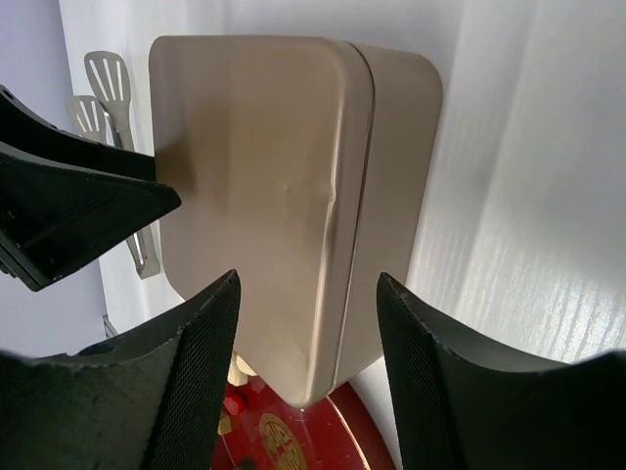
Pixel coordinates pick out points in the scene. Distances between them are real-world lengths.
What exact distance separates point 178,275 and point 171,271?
0.039 ft

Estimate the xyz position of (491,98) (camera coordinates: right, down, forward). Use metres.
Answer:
(0.077, -0.059, 0.165)

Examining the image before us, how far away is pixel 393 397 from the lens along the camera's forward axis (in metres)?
0.115

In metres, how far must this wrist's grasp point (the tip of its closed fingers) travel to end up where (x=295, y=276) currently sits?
0.026

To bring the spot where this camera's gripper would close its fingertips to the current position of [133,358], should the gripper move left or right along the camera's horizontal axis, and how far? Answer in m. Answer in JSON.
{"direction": "left", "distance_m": 0.029}

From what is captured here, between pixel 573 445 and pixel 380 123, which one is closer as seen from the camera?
pixel 573 445

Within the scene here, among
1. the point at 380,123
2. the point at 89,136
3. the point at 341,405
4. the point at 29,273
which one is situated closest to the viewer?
the point at 380,123

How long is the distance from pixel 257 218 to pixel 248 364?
0.093 metres

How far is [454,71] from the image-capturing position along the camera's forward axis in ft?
0.570

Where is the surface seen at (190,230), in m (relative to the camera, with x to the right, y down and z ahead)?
(-0.081, -0.003, 0.250)

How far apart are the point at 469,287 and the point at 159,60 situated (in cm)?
22.3

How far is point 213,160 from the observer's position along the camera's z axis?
209 mm

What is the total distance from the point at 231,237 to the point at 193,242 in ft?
0.170

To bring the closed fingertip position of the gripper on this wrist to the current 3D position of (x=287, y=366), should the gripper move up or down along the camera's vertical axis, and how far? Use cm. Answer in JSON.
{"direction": "down", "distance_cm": 4.9}

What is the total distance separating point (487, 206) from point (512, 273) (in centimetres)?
3.3

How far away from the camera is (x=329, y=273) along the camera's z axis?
161 millimetres

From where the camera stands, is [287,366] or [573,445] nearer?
[573,445]

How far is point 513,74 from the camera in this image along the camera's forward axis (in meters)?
0.157

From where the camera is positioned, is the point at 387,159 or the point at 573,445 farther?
the point at 387,159

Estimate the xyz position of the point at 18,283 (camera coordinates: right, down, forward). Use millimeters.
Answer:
(-538, 89, 688)

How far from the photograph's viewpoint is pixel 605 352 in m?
0.158

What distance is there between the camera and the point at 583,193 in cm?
14.9

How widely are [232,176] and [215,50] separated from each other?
0.063m

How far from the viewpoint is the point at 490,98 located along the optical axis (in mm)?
165

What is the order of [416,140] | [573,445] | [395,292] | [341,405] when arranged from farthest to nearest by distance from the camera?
1. [341,405]
2. [416,140]
3. [395,292]
4. [573,445]

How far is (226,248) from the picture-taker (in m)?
0.218

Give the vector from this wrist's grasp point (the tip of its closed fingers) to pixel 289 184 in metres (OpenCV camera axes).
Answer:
(-0.008, -0.040, 0.016)
